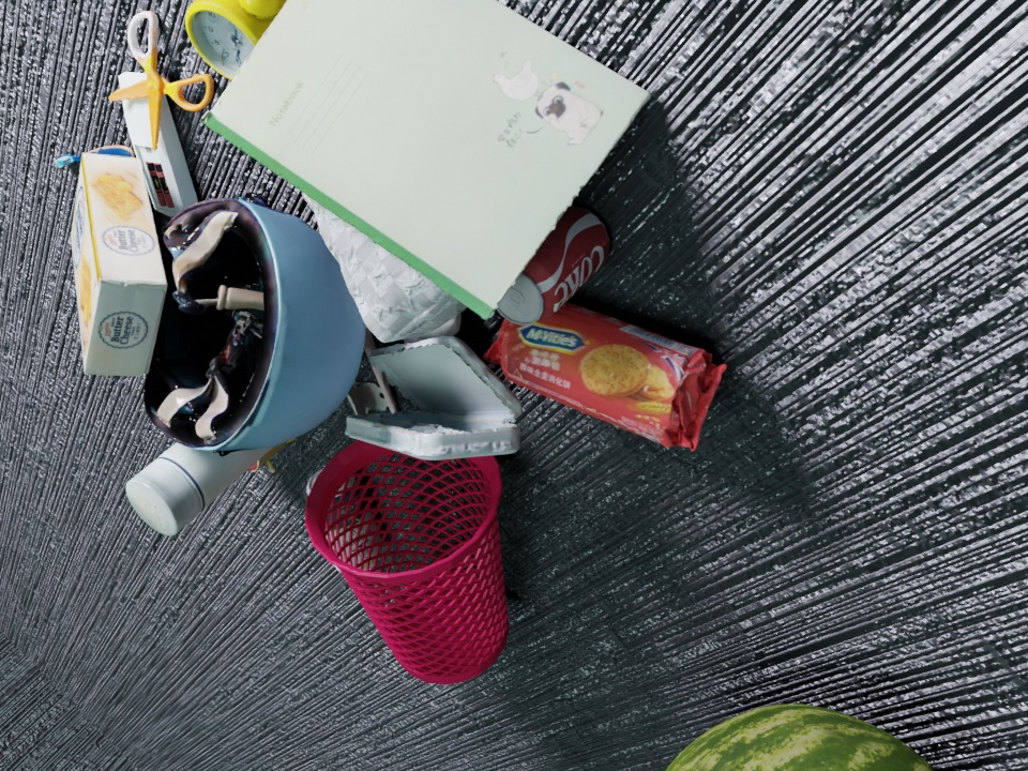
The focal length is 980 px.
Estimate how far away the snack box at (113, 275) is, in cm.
90.3
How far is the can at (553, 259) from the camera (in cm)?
70.2
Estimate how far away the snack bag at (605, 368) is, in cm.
74.2
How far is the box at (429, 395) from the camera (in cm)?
84.8
